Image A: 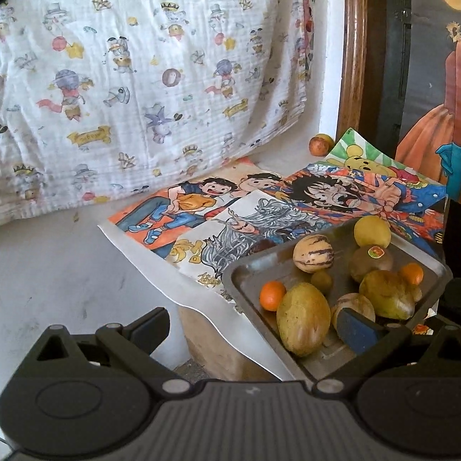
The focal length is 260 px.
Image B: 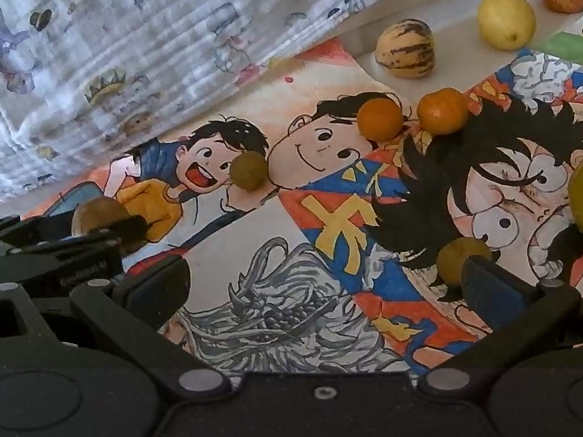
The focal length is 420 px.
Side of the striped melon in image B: right.
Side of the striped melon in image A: right.
